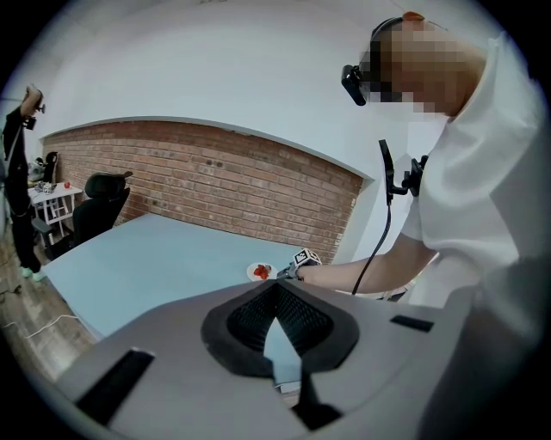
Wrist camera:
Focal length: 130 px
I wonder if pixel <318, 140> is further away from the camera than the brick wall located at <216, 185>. no
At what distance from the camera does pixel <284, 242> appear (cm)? 96.4
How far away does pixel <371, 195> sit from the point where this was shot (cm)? 82.0
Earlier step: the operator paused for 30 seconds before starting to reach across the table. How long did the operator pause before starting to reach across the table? 30 seconds
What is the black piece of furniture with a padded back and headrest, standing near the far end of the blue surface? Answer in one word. Chair
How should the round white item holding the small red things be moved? Keep it level and move it slowly so the red things don't slide off.
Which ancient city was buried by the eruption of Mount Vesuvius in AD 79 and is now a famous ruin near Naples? Pompeii
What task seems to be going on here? A person wearing a head-mounted camera seems to be using a hand-held device to handle the red items on a table.
